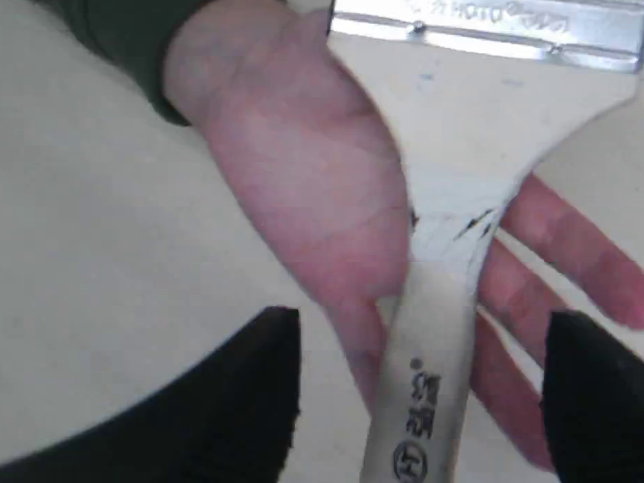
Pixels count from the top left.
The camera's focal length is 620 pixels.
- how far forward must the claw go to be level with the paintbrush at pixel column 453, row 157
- 36 millimeters
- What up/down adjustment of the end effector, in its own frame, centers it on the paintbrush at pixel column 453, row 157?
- up 30 millimeters
